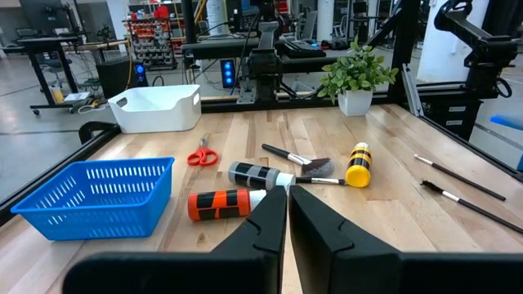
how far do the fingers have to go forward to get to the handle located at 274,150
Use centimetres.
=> ~36.9 centimetres
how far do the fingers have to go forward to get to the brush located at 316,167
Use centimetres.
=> ~28.6 centimetres
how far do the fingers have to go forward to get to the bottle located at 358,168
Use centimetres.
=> ~25.0 centimetres
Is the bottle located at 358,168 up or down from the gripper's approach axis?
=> down
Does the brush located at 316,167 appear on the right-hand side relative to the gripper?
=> yes
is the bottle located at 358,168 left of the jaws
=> no
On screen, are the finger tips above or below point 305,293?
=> above
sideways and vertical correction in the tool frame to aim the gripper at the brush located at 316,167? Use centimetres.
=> 7.2 centimetres right, 11.4 centimetres down
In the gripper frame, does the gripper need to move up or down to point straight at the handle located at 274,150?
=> down
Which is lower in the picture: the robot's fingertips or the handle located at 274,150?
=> the robot's fingertips
